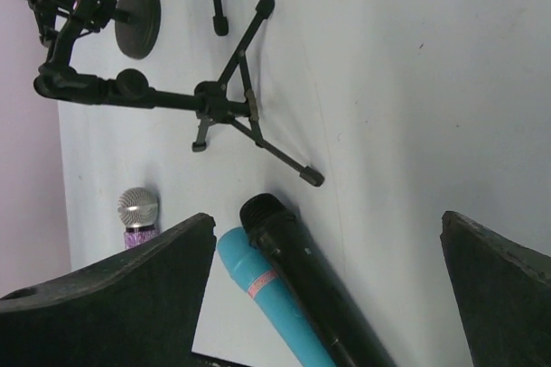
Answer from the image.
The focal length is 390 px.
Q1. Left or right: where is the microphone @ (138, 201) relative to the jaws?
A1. It's left for the microphone @ (138, 201).

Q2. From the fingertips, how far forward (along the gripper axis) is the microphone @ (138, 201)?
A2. 21.2 cm ahead.

